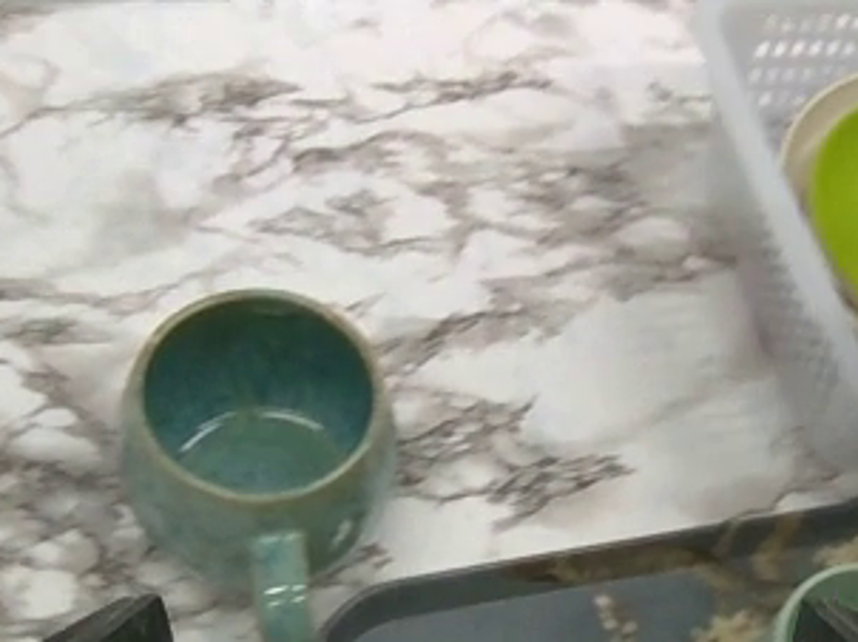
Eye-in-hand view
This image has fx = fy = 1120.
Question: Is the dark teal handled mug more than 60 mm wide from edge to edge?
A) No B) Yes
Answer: B) Yes

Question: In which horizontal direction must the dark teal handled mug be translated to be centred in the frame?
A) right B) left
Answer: A) right

